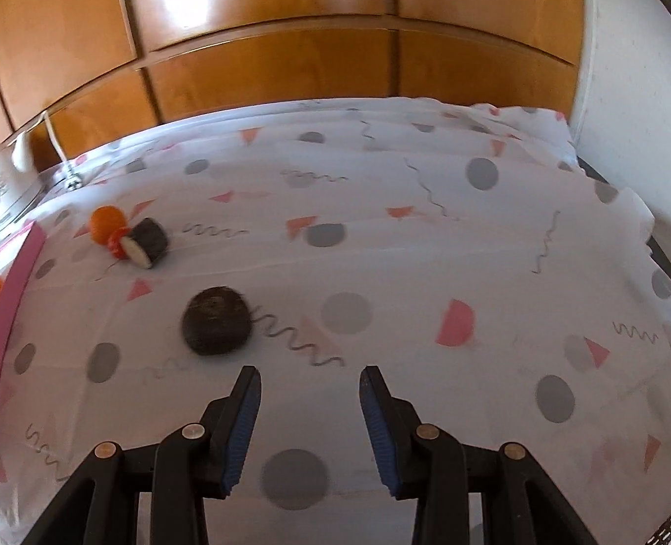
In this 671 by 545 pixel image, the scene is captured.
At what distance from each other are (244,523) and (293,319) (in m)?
0.12

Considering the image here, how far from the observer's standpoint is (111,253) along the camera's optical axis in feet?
0.76

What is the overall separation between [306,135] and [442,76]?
0.880ft

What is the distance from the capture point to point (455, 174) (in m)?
0.26

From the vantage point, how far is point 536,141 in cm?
34.4

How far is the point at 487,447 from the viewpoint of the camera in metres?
0.12

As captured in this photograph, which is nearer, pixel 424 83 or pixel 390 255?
pixel 390 255

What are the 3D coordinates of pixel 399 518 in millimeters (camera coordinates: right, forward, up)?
(31, 98, -107)

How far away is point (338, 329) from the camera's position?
0.17m

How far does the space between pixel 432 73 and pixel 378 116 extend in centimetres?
13.4

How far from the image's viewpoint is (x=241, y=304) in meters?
0.17

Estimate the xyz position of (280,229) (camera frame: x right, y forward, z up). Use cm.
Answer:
(-4.4, 23.8, 3.4)

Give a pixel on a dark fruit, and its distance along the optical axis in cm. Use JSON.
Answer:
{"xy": [216, 321], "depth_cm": 15.3}

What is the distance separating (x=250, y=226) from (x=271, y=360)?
126mm

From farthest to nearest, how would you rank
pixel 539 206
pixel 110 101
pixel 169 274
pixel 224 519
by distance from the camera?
pixel 110 101
pixel 539 206
pixel 169 274
pixel 224 519

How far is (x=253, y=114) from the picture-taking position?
1.327ft

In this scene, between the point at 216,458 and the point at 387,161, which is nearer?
the point at 216,458

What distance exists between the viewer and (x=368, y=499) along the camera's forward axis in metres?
0.11
